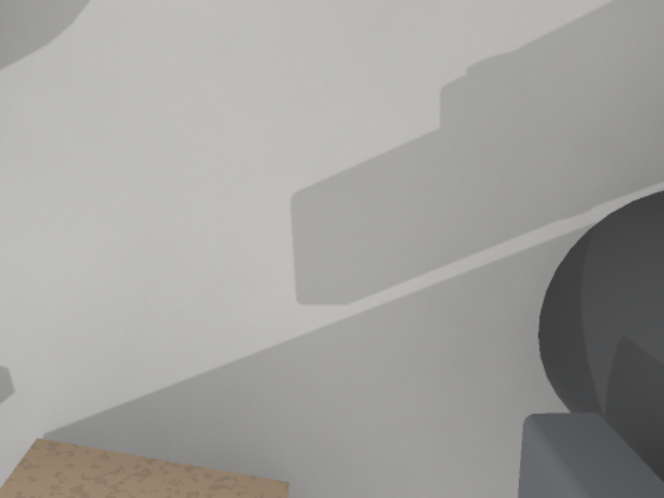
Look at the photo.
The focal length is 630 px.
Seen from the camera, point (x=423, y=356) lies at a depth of 13cm.
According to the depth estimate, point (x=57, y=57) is 11cm from the camera.
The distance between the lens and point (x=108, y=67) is 11cm.
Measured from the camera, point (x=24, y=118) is 11cm away.
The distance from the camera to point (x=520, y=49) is 12cm.
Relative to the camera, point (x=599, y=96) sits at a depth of 12cm.
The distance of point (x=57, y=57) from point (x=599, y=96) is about 10cm.
